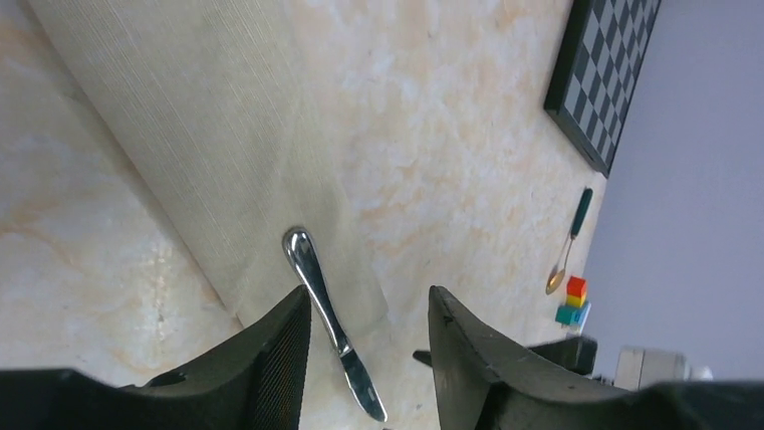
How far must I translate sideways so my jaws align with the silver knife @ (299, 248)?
Approximately 3.8 centimeters left.
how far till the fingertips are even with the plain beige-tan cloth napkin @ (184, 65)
That'd be 6.9 centimeters.
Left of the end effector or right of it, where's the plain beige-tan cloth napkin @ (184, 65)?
Confirmed: left.
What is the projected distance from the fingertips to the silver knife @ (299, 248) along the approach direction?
Close to 6.7 centimeters.
